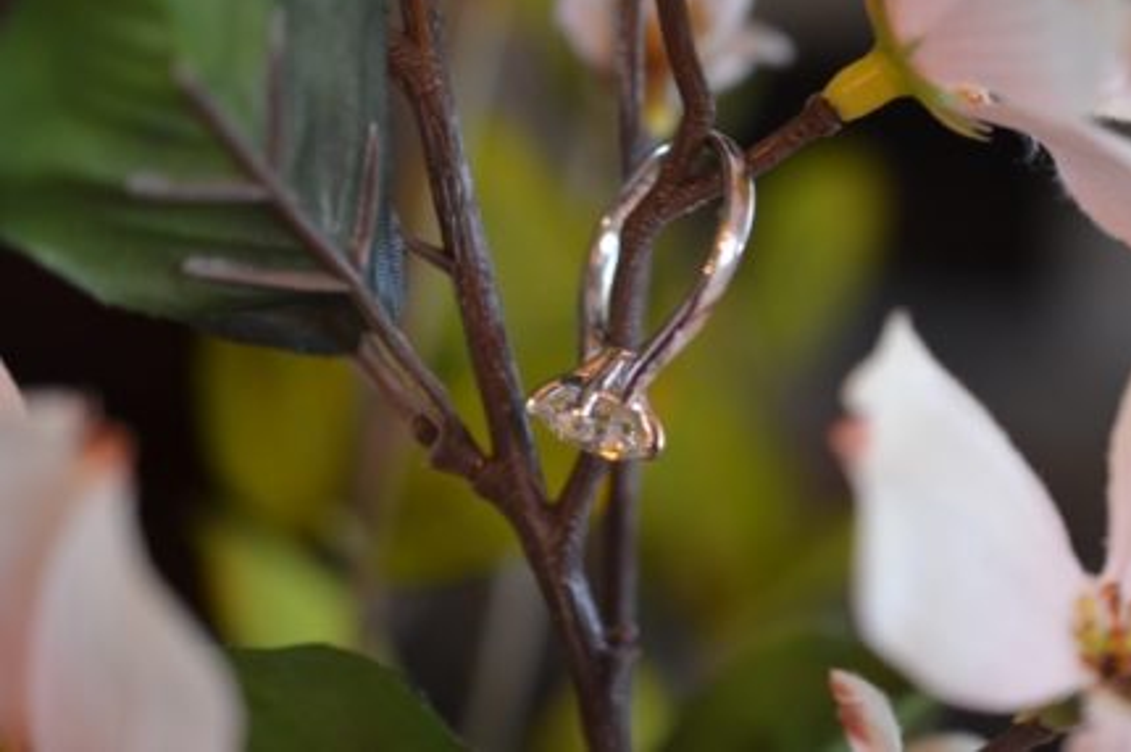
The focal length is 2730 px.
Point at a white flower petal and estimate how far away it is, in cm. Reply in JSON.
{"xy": [956, 542], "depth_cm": 16.6}
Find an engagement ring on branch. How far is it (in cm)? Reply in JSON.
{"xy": [624, 372], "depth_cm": 19.4}
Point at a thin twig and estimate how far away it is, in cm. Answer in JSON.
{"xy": [453, 180], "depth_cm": 18.9}
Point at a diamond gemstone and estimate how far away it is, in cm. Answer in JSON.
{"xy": [598, 419], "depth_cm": 19.0}
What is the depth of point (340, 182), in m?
0.180
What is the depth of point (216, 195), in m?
0.172
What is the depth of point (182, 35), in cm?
16.3
